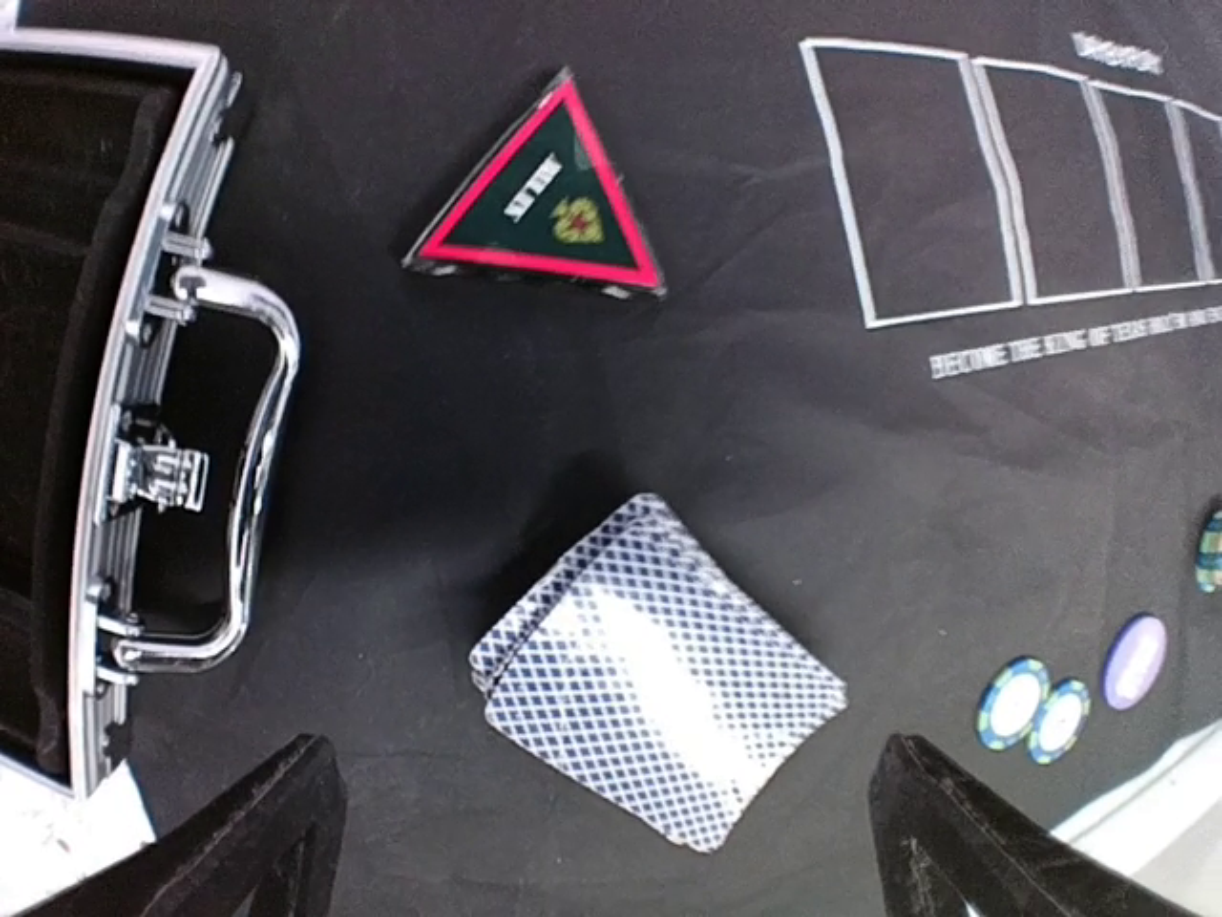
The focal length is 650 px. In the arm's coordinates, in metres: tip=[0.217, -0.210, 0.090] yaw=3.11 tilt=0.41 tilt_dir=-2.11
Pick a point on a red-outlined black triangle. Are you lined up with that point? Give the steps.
Red-outlined black triangle: pixel (434, 249)
Spot straight below the gripper: (557, 643)
Offset right in the image ≈ -0.028 m
Offset up in the image ≈ 0.096 m
Image right, in the arm's axes = (cos(yaw), sin(yaw)) = (cos(3.11), sin(3.11)) = (-1.000, 0.032)
Image up, in the arm's axes = (-sin(yaw), cos(yaw)) = (-0.032, -1.000)
Move = offset right * image right + offset up * image up = -0.028 * (-1.000, 0.032) + 0.096 * (-0.032, -1.000) = (0.025, -0.097) m
Goal = tip + move = (0.217, -0.210) + (0.025, -0.097) = (0.242, -0.307) m
Length of the move = sqrt(0.025^2 + (-0.097)^2) = 0.100 m
Lined up (within 0.02 m)? 0.100 >= 0.02, so no
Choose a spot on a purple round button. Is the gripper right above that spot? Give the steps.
Purple round button: pixel (1138, 650)
Spot straight below the gripper: (557, 643)
Offset right in the image ≈ 0.273 m
Offset up in the image ≈ -0.056 m
Image right, in the arm's axes = (cos(yaw), sin(yaw)) = (cos(3.11), sin(3.11)) = (-1.000, 0.032)
Image up, in the arm's axes = (-sin(yaw), cos(yaw)) = (-0.032, -1.000)
Move = offset right * image right + offset up * image up = 0.273 * (-1.000, 0.032) + (-0.056) * (-0.032, -1.000) = (-0.271, 0.065) m
Goal = tip + move = (0.217, -0.210) + (-0.271, 0.065) = (-0.054, -0.145) m
Length of the move = sqrt((-0.271)^2 + 0.065^2) = 0.279 m
Lined up (within 0.02 m)? 0.279 >= 0.02, so no
